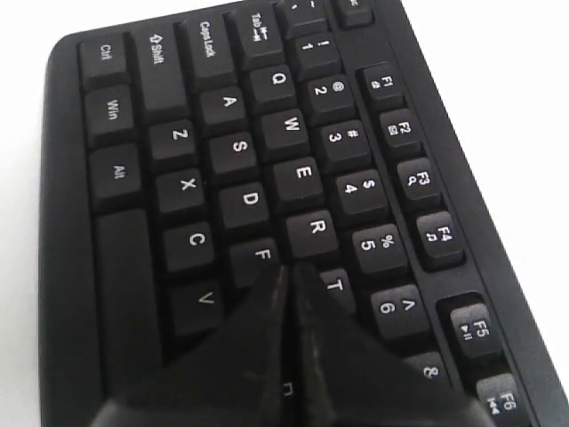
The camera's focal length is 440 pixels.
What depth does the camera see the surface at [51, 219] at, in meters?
~0.145 meters

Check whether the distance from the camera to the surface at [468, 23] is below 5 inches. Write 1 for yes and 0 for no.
0

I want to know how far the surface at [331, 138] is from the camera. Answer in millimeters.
~149 millimeters

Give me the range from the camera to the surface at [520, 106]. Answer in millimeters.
~180 millimeters

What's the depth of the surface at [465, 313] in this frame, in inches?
~5.0 inches

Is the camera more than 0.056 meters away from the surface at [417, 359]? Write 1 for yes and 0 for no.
1

